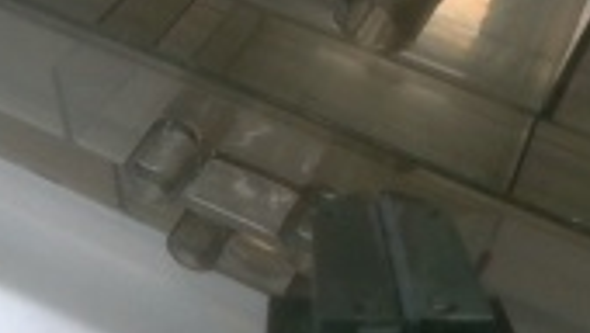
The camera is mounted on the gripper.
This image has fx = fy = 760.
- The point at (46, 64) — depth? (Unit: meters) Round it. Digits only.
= 0.12
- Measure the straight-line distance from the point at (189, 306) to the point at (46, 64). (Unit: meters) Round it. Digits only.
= 0.06
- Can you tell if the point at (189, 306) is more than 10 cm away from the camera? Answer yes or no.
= yes
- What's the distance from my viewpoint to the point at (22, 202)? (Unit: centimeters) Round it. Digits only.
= 17
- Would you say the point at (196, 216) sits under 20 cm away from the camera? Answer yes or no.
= yes
